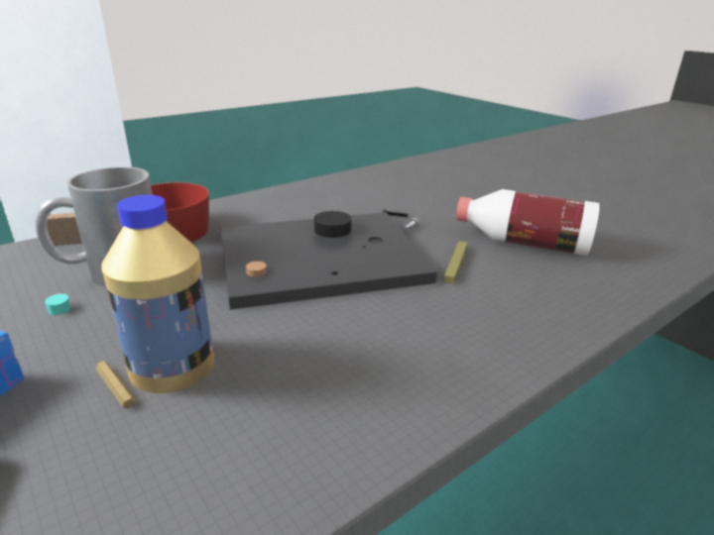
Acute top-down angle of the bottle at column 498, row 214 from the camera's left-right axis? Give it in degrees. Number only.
22
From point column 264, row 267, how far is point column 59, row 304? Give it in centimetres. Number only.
19
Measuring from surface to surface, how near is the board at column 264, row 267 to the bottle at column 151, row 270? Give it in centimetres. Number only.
6
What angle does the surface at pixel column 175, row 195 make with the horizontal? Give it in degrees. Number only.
84
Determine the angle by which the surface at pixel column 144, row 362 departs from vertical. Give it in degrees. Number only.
0
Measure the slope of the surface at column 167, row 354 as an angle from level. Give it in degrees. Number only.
90
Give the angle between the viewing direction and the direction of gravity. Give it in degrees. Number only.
62
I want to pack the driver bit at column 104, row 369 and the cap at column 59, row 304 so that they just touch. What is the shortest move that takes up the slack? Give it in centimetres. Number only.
11
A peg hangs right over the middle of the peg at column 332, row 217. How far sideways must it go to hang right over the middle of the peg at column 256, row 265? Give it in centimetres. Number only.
13
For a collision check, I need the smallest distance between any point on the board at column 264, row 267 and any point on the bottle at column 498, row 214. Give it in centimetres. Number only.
7
